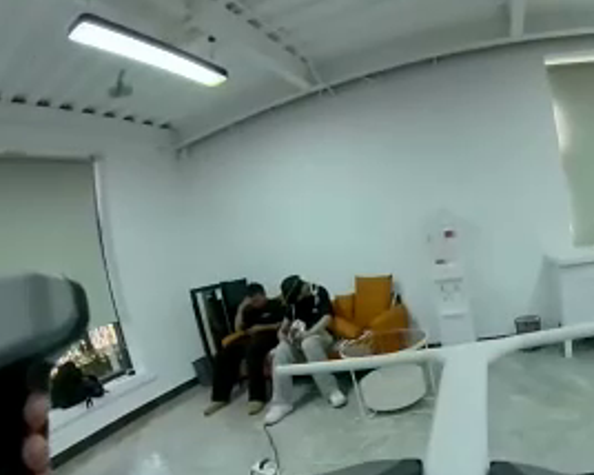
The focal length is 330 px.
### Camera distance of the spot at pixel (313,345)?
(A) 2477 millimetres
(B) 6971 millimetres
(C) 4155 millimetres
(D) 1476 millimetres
(A) 2477 millimetres

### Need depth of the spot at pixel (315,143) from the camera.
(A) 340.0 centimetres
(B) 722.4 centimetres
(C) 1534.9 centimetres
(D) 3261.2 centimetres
(A) 340.0 centimetres

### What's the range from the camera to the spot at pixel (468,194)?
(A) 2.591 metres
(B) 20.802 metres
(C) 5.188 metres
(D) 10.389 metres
(A) 2.591 metres

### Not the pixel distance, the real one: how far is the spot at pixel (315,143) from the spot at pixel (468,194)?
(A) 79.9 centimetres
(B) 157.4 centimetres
(B) 157.4 centimetres

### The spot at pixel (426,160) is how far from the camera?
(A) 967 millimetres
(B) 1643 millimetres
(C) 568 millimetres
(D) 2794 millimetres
(D) 2794 millimetres

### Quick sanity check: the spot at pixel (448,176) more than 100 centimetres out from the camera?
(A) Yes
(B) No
(A) Yes

